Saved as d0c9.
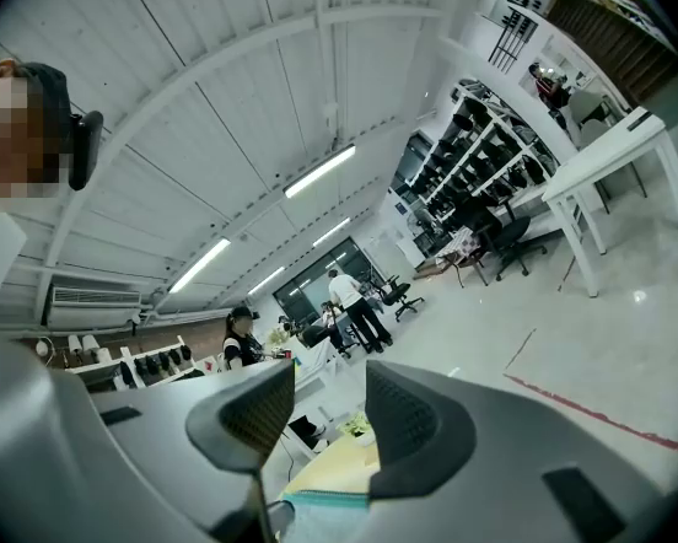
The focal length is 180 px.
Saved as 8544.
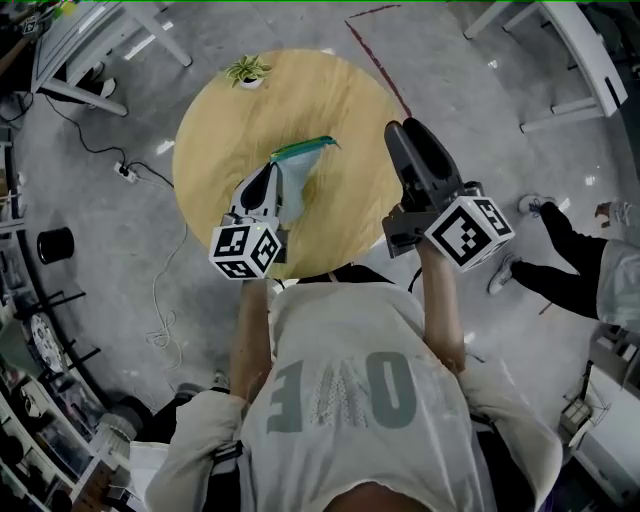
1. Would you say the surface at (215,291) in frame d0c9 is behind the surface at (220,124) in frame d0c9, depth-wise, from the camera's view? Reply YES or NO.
YES
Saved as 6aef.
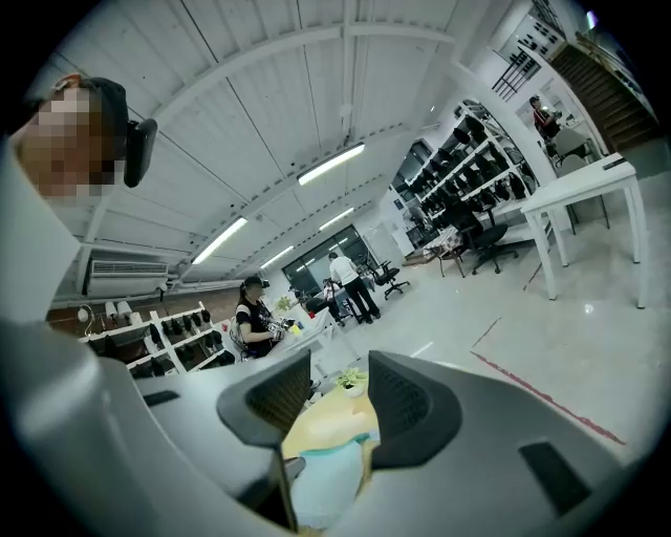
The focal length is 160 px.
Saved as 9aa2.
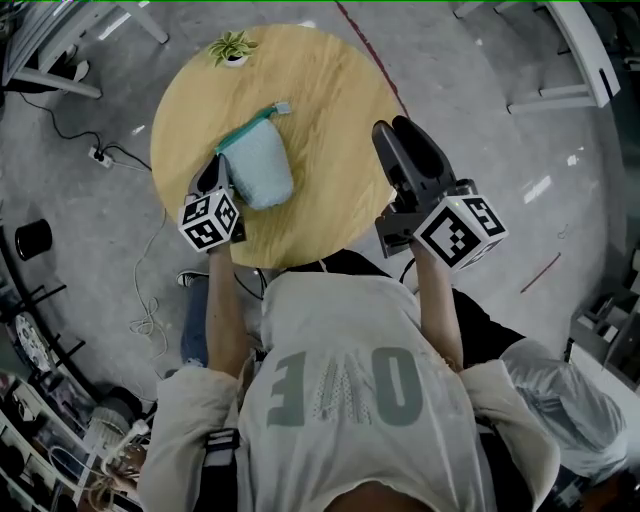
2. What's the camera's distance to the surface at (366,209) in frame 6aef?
15.5 feet
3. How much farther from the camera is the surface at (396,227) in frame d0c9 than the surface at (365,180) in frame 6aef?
2.3 feet
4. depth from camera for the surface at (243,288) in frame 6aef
4.8 feet
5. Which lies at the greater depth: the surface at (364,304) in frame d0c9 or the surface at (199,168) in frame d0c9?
the surface at (364,304) in frame d0c9
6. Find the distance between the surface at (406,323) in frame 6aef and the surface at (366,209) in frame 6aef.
12.6 feet
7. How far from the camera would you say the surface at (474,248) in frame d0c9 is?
6.7 feet
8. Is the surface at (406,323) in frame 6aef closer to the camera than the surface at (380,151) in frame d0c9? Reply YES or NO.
YES
